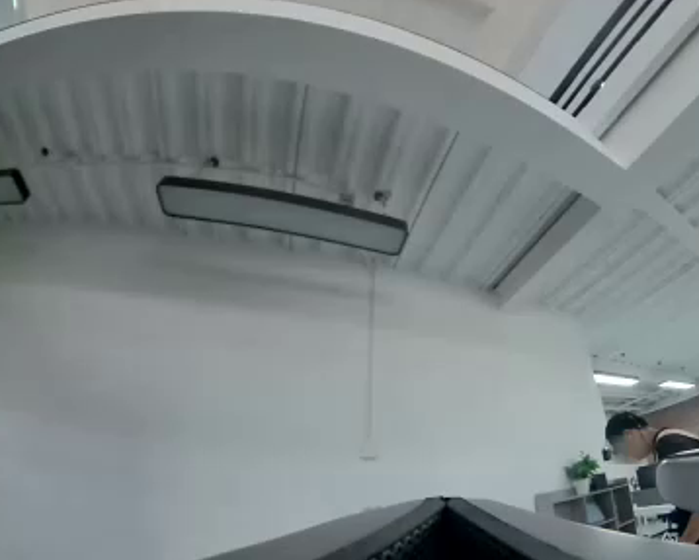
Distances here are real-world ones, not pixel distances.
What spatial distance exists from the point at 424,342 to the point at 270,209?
1.167m

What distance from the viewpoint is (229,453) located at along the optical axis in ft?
4.175

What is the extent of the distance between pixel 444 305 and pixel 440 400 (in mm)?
735

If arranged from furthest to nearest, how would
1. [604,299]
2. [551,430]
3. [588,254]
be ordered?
[604,299] → [588,254] → [551,430]

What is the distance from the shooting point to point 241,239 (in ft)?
6.936

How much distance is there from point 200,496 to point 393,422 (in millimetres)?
1026

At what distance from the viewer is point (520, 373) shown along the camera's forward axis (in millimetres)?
1759

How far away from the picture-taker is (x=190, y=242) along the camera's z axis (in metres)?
2.042

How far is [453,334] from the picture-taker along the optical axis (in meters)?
1.888

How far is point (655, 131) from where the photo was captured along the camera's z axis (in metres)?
0.861

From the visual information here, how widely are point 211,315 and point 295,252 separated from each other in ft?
2.244

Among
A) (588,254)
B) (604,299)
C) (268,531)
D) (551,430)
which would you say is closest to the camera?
(268,531)

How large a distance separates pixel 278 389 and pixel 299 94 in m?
1.417

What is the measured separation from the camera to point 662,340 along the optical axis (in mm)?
2339

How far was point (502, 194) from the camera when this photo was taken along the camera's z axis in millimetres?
1566

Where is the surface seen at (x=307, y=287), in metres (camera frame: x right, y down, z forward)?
(-0.265, 0.046, 1.944)

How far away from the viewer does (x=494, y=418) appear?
1.524 metres

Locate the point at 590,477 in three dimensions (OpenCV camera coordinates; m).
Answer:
(1.503, 1.248, 1.176)

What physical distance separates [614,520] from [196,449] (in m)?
2.557

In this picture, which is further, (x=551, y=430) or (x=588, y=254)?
(x=588, y=254)

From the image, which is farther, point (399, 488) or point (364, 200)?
point (364, 200)

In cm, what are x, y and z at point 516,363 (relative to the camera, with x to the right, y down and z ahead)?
(117.9, 57.8, 180.9)

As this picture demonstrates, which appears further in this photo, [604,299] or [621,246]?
[604,299]
